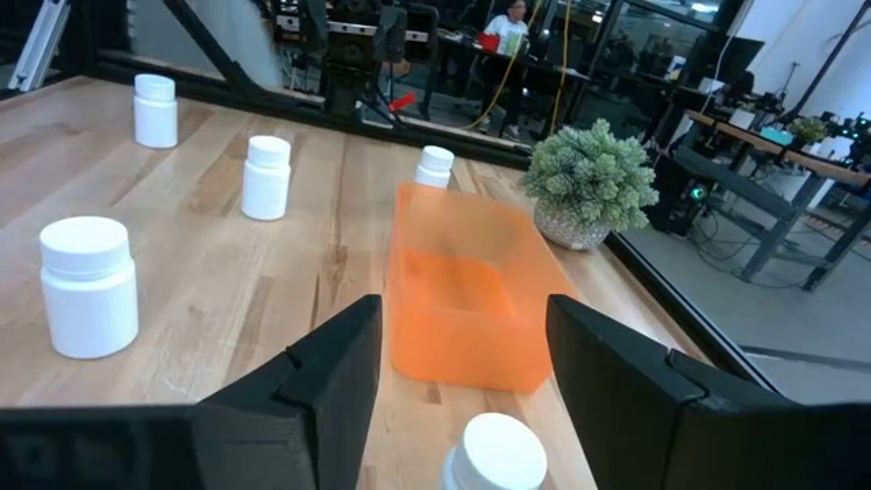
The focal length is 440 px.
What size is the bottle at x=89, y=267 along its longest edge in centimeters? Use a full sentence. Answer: The physical length of the bottle at x=89, y=267 comes to roughly 8.1 cm.
